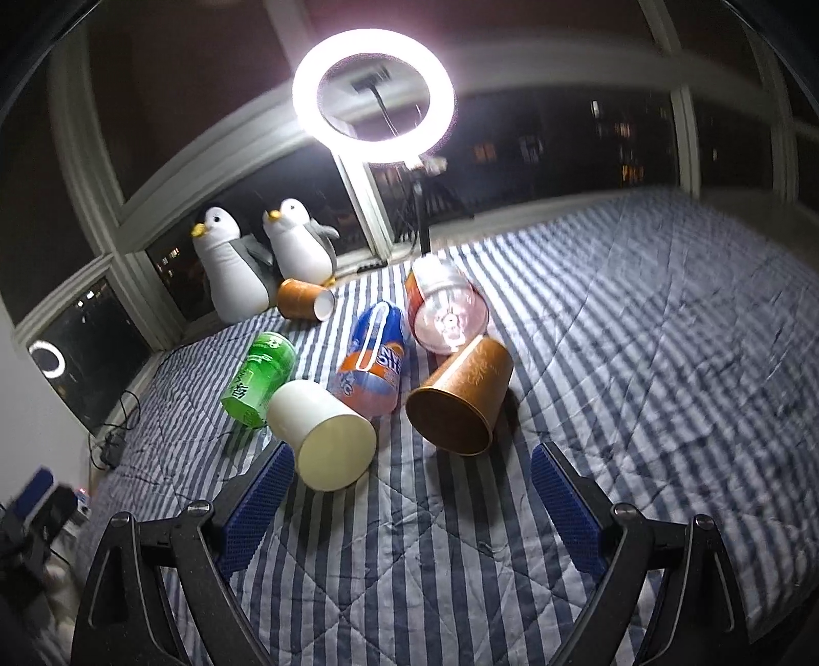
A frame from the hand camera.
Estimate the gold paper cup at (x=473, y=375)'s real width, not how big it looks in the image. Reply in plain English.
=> The real-world width of the gold paper cup at (x=473, y=375) is close to 6.0 cm.
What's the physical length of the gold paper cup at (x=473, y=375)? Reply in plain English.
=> The longest measurement of the gold paper cup at (x=473, y=375) is around 9.8 cm.
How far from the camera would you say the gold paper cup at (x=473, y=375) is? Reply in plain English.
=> From the viewpoint of this photo, the gold paper cup at (x=473, y=375) is 23.0 cm away.
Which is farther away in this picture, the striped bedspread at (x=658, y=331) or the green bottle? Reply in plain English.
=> As for the striped bedspread and the green bottle, the farther away is the green bottle.
